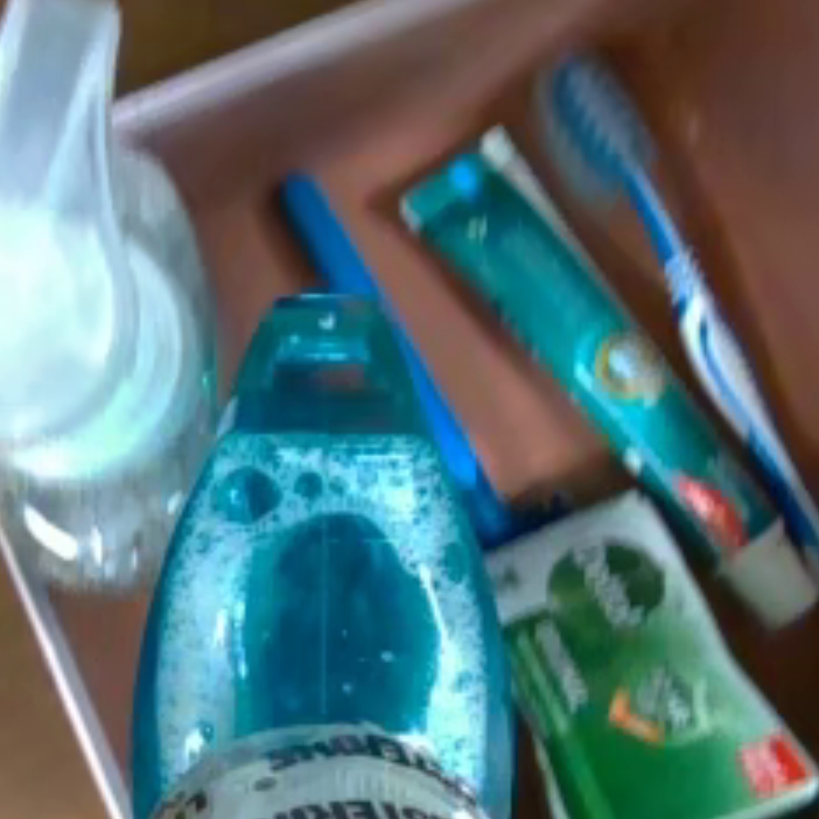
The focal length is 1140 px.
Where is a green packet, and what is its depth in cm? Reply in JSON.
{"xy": [673, 757], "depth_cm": 25.4}
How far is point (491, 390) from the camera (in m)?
0.314
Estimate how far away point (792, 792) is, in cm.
24.8
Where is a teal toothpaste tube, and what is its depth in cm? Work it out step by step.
Location: (481, 215)
Edges: (447, 167), (776, 624)
Size in pixels = √((776 - 447)² + (624 - 167)²) = 563 px
Real size ≈ 15.2 cm
Distance = focal length · real size / size in pixels = 1140 · 15.2 / 563 = 30.8 cm
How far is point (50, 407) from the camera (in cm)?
15.5
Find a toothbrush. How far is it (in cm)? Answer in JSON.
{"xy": [589, 120], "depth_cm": 29.7}
